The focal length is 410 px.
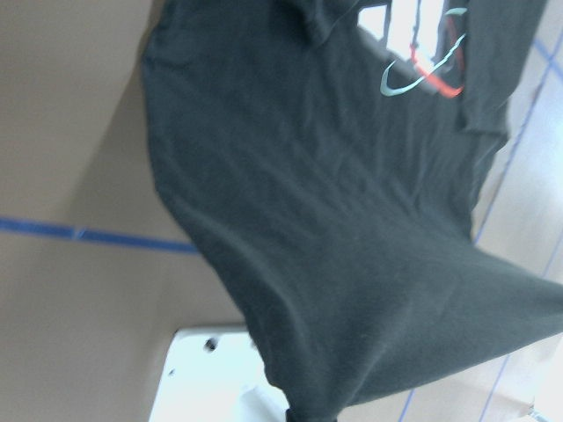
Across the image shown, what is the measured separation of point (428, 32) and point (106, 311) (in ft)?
1.486

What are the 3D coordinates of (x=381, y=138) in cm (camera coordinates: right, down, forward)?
(11.6, -8.8, 48.0)

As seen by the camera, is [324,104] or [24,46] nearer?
[24,46]

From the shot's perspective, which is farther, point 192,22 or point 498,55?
point 498,55

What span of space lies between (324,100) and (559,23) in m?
0.502

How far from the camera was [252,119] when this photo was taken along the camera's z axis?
1.214 ft

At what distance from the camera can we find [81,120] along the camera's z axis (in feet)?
0.970

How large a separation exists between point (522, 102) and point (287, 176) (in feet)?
1.552

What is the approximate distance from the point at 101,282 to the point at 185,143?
0.135 metres

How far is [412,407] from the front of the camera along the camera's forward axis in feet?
2.469

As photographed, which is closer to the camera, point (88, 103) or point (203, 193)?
point (88, 103)

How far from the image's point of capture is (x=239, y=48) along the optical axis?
0.343 m

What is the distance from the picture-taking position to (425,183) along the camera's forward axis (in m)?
0.556

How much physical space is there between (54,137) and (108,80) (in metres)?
0.056

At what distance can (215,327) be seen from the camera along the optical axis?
42.2 centimetres

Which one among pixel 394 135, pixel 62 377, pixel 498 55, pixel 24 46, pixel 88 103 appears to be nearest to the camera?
pixel 24 46

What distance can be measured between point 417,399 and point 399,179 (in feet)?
1.523

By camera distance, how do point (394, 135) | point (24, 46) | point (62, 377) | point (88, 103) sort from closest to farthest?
point (24, 46)
point (88, 103)
point (62, 377)
point (394, 135)

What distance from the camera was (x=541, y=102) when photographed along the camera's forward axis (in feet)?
2.268

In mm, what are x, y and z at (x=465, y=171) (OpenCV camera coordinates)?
(274, -62, 609)

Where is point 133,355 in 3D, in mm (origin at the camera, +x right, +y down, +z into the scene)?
(-137, 132, 378)

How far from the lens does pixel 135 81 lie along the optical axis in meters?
0.309

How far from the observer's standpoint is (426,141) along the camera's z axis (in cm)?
52.9
